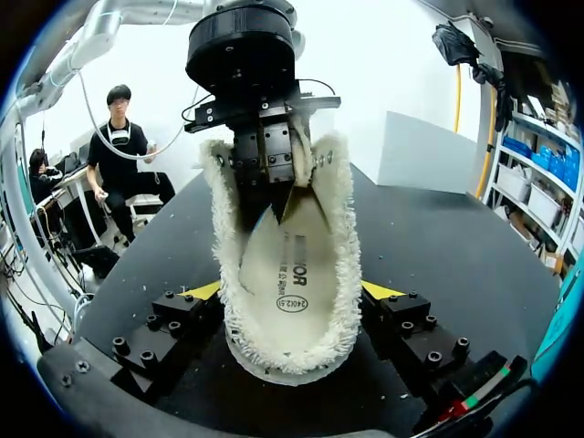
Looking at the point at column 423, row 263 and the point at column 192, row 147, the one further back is the point at column 192, row 147.
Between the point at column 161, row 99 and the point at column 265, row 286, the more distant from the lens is the point at column 161, row 99.
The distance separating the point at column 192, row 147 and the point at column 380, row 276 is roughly 1729 millimetres.
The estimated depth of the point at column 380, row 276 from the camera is 145 millimetres.
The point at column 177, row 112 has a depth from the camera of 1226 millimetres.
